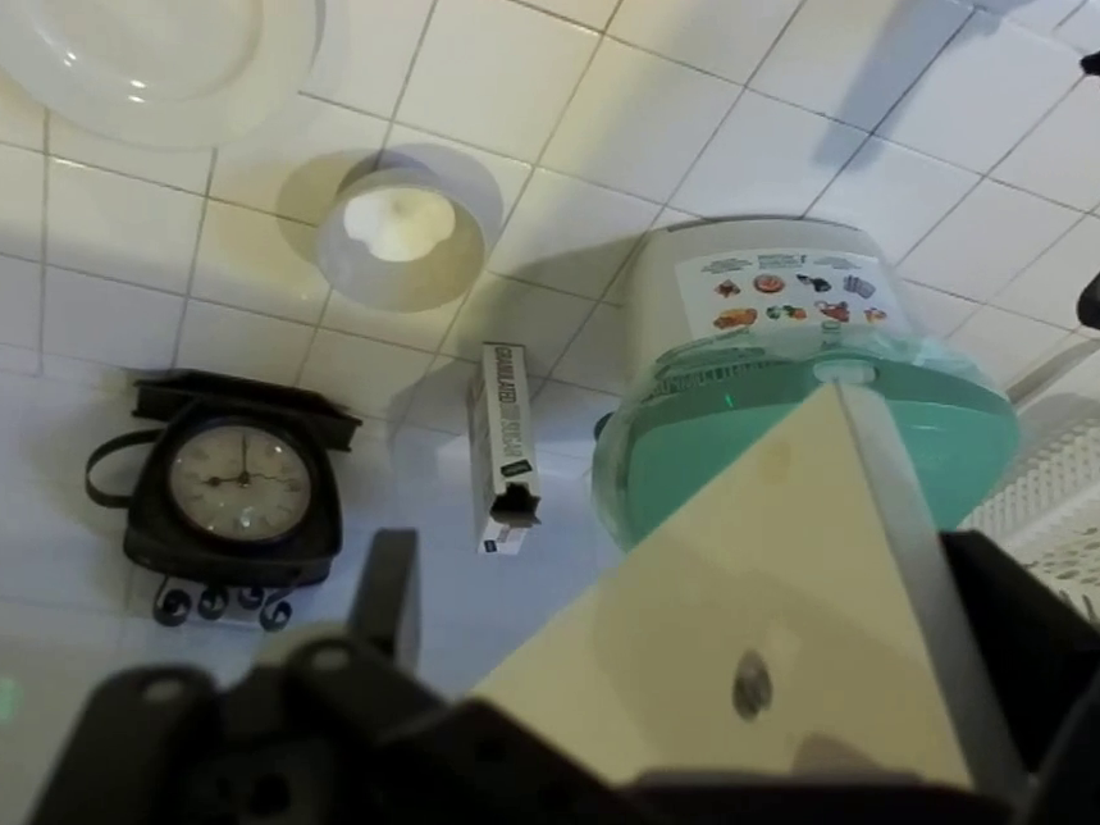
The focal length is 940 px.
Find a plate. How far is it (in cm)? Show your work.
Location: (214, 115)
Edges: (5, 71), (309, 71)
Size in pixels = 309 - 5 = 304 px
True size ≈ 19.0 cm
Depth = focal length · true size / size in pixels = 940 · 19.0 / 304 = 58.8 cm
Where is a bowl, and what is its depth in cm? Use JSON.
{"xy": [444, 276], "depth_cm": 73.7}
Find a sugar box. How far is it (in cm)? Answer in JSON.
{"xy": [502, 443], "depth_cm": 79.5}
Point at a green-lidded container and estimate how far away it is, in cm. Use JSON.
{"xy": [701, 445], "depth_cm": 62.3}
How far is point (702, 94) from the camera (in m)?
0.658
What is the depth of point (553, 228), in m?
0.753
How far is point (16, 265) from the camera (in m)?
0.764
